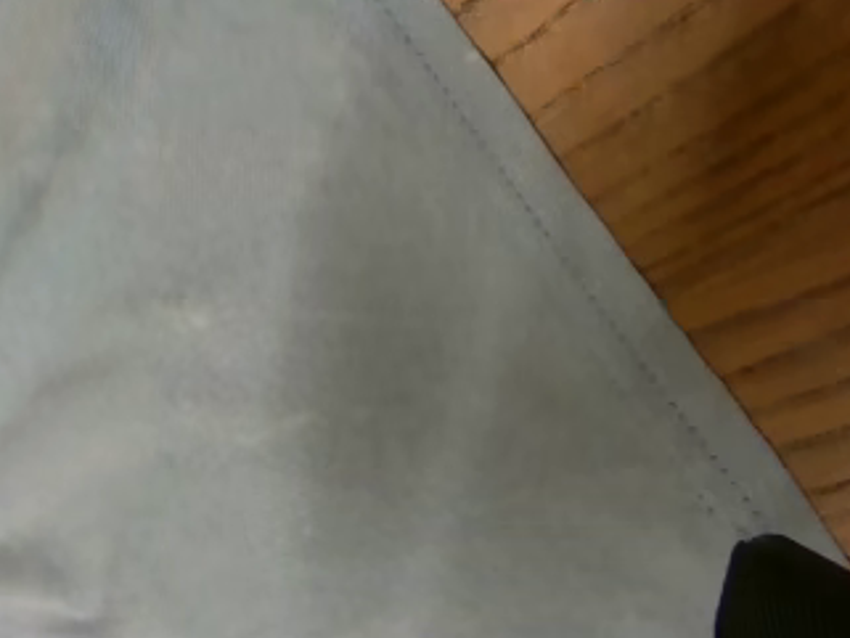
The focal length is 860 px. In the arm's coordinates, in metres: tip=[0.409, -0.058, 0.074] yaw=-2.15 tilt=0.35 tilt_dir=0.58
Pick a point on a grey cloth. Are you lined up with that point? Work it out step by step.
Grey cloth: pixel (48, 244)
Where the gripper would land: (455, 328)
Gap right in the image ≈ -0.095 m
Gap up in the image ≈ 0.007 m
Image right, in the arm's axes = (cos(yaw), sin(yaw)) = (cos(-2.15), sin(-2.15)) = (-0.547, -0.837)
Image up, in the arm's axes = (-sin(yaw), cos(yaw)) = (0.837, -0.547)
Move = gap right * image right + gap up * image up = -0.095 * (-0.547, -0.837) + 0.007 * (0.837, -0.547) = (0.058, 0.076) m
Goal = tip + move = (0.409, -0.058) + (0.058, 0.076) = (0.467, 0.018) m
Distance to move = sqrt(0.058^2 + 0.076^2) = 0.096 m
Lined up (within 0.02 m)? 0.096 >= 0.02, so no
